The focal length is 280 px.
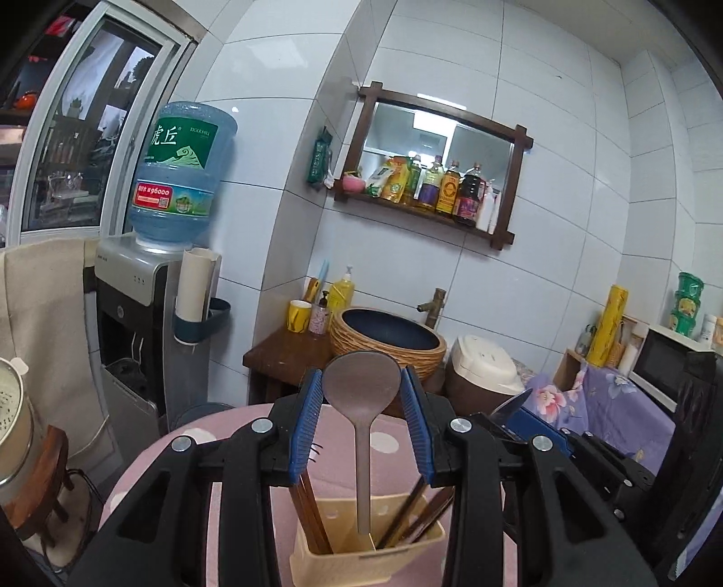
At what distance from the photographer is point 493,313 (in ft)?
3.566

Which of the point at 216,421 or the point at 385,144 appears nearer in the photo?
the point at 216,421

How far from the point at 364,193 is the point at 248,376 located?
0.769 meters

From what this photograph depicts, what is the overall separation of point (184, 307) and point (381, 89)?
1.114 metres

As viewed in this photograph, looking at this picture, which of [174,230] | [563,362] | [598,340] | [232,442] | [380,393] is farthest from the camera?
[563,362]

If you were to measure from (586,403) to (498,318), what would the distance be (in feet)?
1.812

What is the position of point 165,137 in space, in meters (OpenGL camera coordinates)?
(-0.485, 0.410, -0.462)

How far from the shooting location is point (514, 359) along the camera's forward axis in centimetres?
107.7

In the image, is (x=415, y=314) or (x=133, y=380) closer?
(x=133, y=380)

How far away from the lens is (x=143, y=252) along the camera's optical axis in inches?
20.89

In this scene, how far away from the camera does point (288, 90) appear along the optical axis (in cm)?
63.7

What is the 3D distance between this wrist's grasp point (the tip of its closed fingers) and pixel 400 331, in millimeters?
912

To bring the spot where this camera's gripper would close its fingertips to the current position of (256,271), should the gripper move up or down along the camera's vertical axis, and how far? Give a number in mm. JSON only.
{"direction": "up", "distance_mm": 125}

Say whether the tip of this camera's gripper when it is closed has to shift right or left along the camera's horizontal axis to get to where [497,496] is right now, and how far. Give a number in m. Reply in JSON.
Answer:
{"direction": "right", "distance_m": 0.032}

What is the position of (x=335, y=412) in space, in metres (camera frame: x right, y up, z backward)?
(-0.061, -0.256, -0.612)

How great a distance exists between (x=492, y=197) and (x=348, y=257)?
24.77 inches

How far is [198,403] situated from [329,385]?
95.1 cm

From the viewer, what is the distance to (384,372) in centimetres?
12.2

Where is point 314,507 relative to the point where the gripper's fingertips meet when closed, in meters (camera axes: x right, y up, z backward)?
(-0.046, -0.163, -0.081)

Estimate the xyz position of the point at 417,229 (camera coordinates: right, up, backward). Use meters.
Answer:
(0.221, 0.292, -1.064)

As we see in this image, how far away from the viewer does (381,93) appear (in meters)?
0.925

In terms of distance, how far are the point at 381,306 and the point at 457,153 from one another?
72.4cm

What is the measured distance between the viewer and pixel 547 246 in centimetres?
99.4

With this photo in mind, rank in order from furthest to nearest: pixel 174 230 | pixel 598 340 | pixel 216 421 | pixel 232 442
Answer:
1. pixel 598 340
2. pixel 174 230
3. pixel 216 421
4. pixel 232 442

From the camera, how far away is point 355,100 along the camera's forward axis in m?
0.963

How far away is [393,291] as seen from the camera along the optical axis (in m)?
1.122

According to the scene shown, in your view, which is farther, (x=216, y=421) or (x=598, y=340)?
(x=598, y=340)
